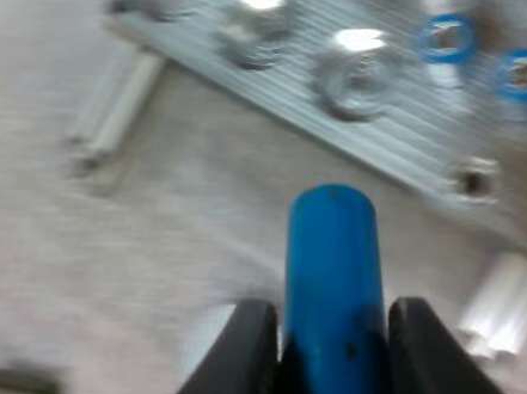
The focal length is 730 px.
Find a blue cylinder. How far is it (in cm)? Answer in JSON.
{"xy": [336, 348], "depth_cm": 10.7}
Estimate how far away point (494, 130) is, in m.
0.290
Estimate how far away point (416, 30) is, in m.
0.304
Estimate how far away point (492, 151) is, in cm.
28.9
